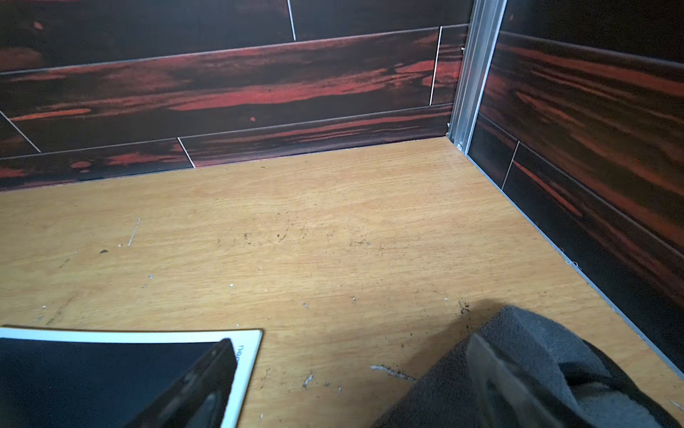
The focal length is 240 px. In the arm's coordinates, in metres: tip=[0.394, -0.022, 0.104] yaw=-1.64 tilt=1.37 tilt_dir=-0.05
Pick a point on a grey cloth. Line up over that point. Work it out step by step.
Grey cloth: pixel (533, 339)
Where the gripper would land: (351, 421)
Error right in the image ~ 0.109 m
Error up in the image ~ 0.027 m
Image right, in the arm's axes = (cos(yaw), sin(yaw)) = (cos(-1.64), sin(-1.64)) = (-0.069, -0.998)
Image up, in the arm's axes = (-sin(yaw), cos(yaw)) = (0.998, -0.069)
Move = error right * image right + error up * image up = 0.109 * (-0.069, -0.998) + 0.027 * (0.998, -0.069) = (0.019, -0.111) m
Goal = tip + move = (0.394, -0.022) + (0.019, -0.111) = (0.413, -0.133) m
Distance to move = sqrt(0.019**2 + (-0.111)**2) = 0.113 m
Lined up before the move (within 0.02 m)? 0.113 >= 0.02, so no
